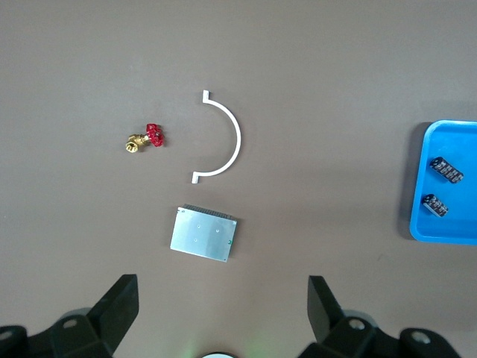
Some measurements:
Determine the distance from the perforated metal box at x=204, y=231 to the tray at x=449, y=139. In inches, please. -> 22.3
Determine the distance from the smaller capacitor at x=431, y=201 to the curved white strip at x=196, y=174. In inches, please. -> 20.0
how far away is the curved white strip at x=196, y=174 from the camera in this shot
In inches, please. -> 24.6
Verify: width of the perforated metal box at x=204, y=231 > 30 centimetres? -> nope
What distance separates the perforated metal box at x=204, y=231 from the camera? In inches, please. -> 24.8
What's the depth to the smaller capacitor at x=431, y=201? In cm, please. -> 61.6
